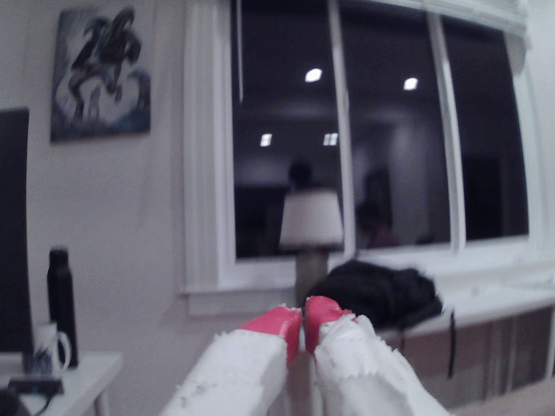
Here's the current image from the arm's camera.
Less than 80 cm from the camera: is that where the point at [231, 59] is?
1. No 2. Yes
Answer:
1. No
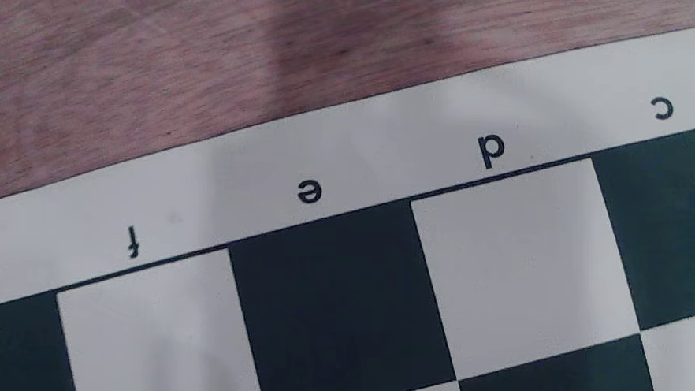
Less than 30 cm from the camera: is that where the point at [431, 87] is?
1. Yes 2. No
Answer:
1. Yes
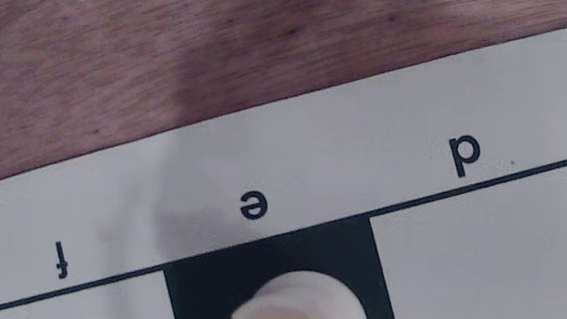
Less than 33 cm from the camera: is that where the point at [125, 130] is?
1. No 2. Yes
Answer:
2. Yes
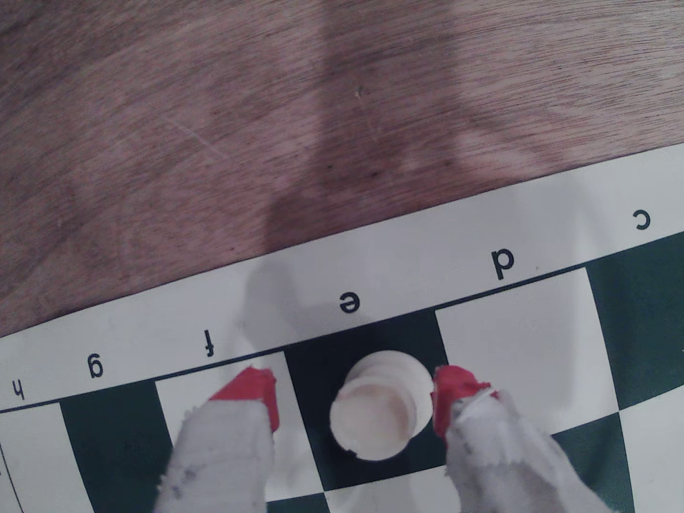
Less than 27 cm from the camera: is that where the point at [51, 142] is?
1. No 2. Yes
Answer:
2. Yes
